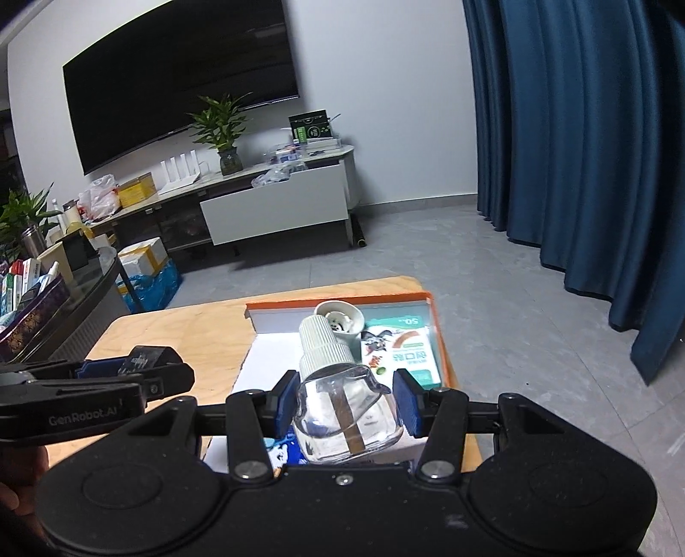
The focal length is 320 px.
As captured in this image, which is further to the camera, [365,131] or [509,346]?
[365,131]

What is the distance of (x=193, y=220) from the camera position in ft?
4.644

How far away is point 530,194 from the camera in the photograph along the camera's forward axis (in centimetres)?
116.6

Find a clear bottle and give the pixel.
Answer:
(343,407)

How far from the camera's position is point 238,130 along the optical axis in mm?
1320

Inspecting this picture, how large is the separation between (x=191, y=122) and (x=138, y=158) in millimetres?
434

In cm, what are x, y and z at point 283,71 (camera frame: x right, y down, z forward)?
(-30.6, -113.1, 125.0)

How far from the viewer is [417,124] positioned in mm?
1484

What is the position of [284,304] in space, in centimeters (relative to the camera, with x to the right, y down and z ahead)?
(-7.5, 0.3, 39.0)

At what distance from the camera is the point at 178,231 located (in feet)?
4.701

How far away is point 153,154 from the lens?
4.745 feet

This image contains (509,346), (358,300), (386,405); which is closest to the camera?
(386,405)

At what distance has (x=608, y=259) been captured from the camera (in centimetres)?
81.8

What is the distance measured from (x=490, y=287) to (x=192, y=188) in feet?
4.447

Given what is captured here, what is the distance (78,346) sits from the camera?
523mm

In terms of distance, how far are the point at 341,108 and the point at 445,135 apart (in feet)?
1.909

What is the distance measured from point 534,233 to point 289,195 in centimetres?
109.0

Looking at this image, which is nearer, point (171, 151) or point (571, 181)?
point (571, 181)
